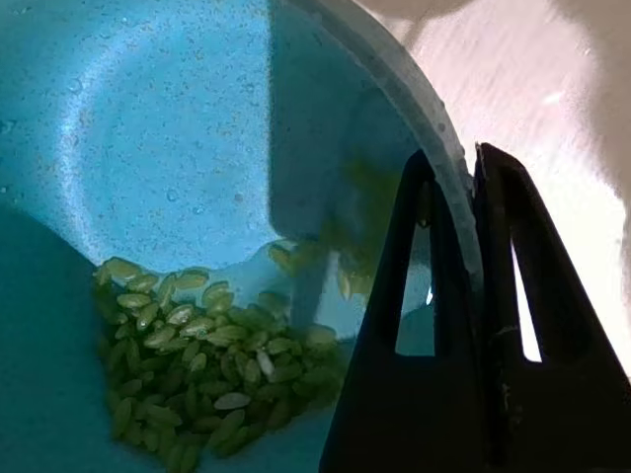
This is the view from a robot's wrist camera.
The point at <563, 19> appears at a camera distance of 283 millimetres.
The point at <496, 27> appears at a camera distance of 298 millimetres.
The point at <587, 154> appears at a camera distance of 302 millimetres.
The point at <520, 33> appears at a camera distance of 294 millimetres.
